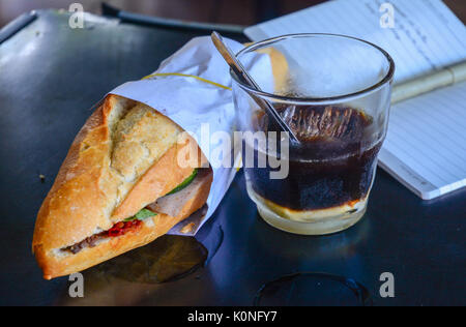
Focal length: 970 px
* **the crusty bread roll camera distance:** 47.1cm
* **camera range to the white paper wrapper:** 51.4cm
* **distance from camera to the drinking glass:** 47.1cm
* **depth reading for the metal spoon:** 47.8cm
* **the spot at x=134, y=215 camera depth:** 48.1cm
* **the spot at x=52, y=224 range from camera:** 46.0cm
